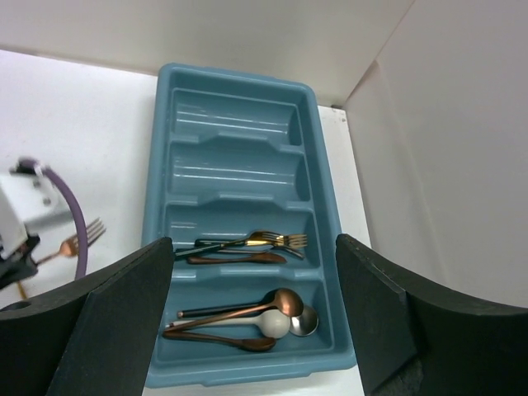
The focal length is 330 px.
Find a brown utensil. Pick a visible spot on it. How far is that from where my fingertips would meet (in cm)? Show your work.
Where the fingertips would meet: pixel (254, 242), depth: about 14.9 cm
Brown utensil: pixel (262, 344), depth: about 45.9 cm
Forward = object depth - fingertip depth = 45.9 - 14.9 = 31.0 cm
Right of the fingertips: about 0.1 cm
Down from the fingertips: about 18.5 cm
Distance = sqrt(forward^2 + right^2 + down^2) = sqrt(31.0^2 + 0.1^2 + 18.5^2) = 36.1 cm
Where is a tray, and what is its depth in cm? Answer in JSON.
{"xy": [239, 164], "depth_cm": 60.2}
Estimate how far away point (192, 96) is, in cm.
61.8
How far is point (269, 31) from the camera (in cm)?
61.1
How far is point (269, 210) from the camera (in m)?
0.55
